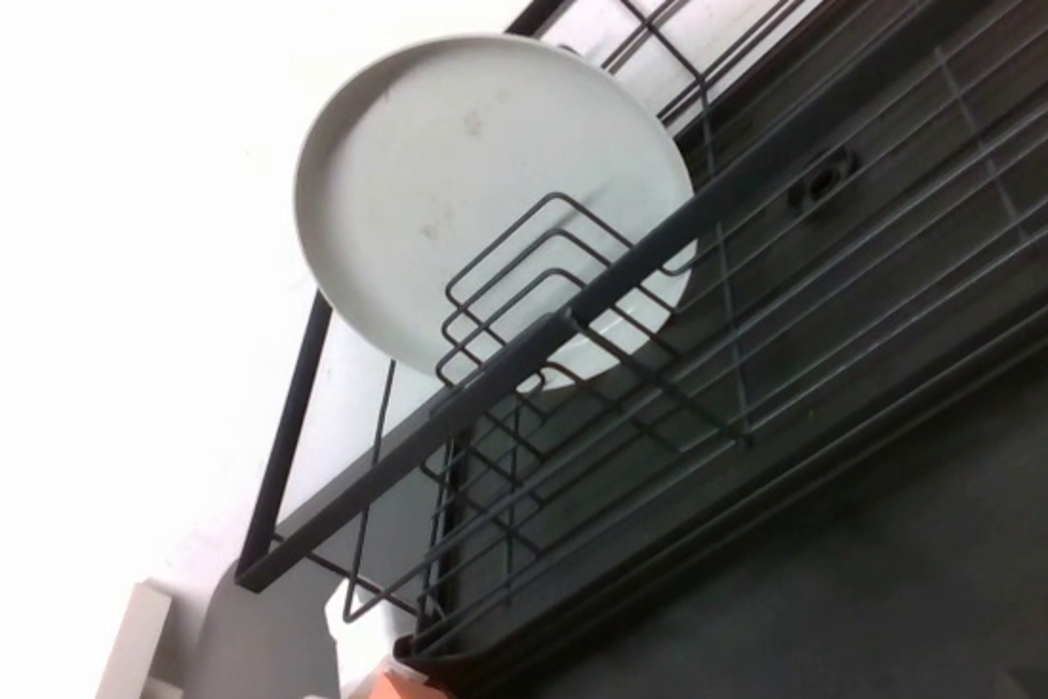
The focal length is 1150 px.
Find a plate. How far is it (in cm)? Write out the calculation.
Position in the image: (454, 134)
Edge pixels: (328, 300), (601, 71)
Apparent span = sqrt((601 - 328)^2 + (300 - 71)^2) = 356 px
Actual span ≈ 17.5 cm
Distance = focal length * actual span / apparent span = 1150 * 17.5 / 356 = 56.5 cm
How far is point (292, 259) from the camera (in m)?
0.751
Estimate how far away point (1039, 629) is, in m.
0.348
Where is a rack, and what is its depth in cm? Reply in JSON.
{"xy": [946, 157], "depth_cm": 47.9}
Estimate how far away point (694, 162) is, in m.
0.638
